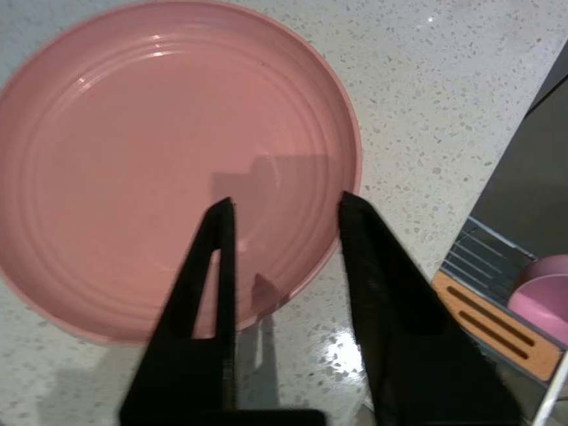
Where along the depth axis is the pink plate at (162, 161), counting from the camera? approximately 0.235 m
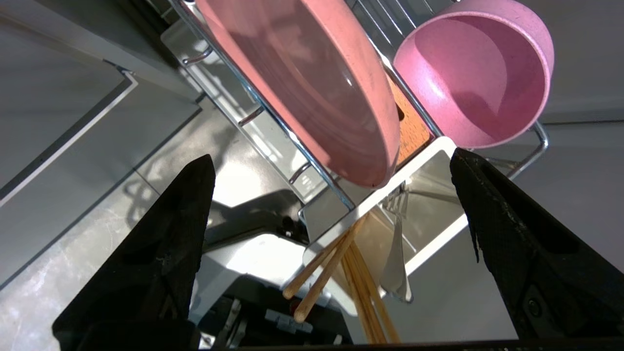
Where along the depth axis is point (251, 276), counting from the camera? approximately 0.646 m
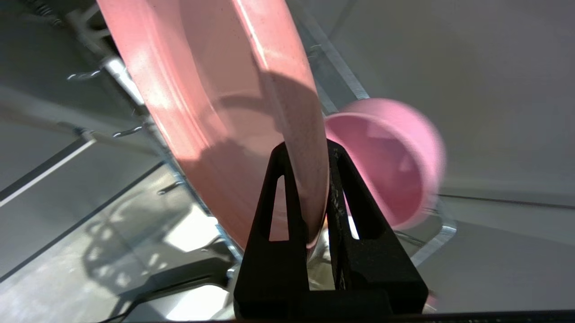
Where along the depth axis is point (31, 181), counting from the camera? approximately 0.410 m
